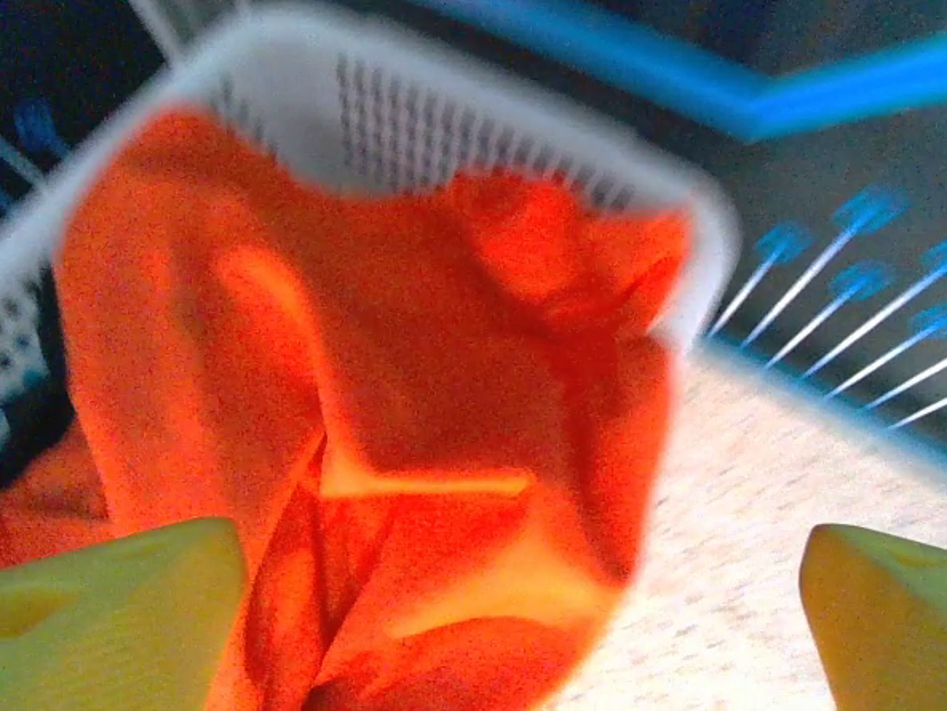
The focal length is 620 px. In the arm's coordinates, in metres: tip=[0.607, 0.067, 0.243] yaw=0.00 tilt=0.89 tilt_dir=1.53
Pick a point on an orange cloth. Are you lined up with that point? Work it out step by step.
Orange cloth: at (412, 387)
Where the gripper would land if lowered vertically: (505, 577)
Error right in the image: about -0.033 m
Error up in the image: about 0.062 m
Image right, in the arm's axes = (cos(yaw), sin(yaw)) = (cos(0.00), sin(0.00)) = (1.000, 0.000)
Image up, in the arm's axes = (-sin(yaw), cos(yaw)) = (0.000, 1.000)
Move = error right * image right + error up * image up = -0.033 * (1.000, 0.000) + 0.062 * (0.000, 1.000) = (-0.033, 0.062) m
Goal = tip + move = (0.607, 0.067) + (-0.033, 0.062) = (0.574, 0.129) m
Length of the move = sqrt((-0.033)^2 + 0.062^2) = 0.070 m
Lined up (within 0.02 m)? 0.070 >= 0.02, so no
